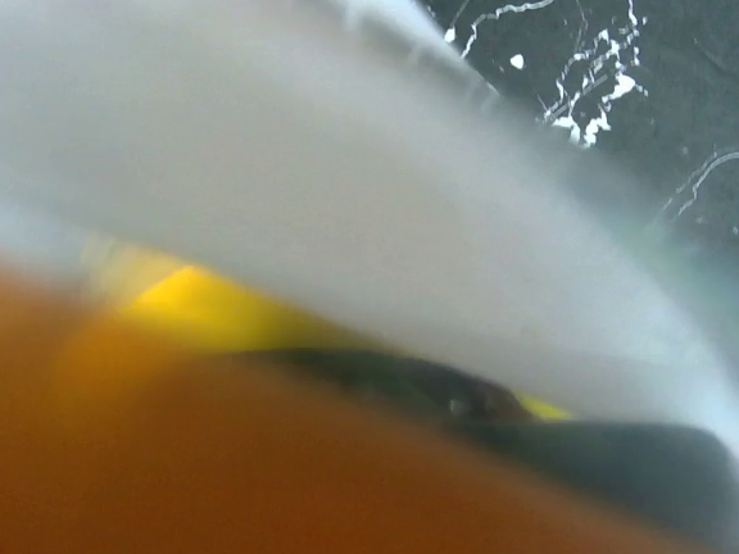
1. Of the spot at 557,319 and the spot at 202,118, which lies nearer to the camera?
In this photo, of the spot at 557,319 and the spot at 202,118, the one closer to the camera is the spot at 557,319.
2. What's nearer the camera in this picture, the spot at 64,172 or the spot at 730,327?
When the spot at 64,172 and the spot at 730,327 are compared by distance to the camera, the closer is the spot at 730,327.
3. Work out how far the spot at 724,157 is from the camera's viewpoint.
Measured from the camera, the spot at 724,157 is 170 millimeters away.
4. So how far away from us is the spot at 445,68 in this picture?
The distance from the camera to the spot at 445,68 is 188 millimeters.
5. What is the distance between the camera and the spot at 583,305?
The estimated depth of the spot at 583,305 from the camera is 172 millimeters.
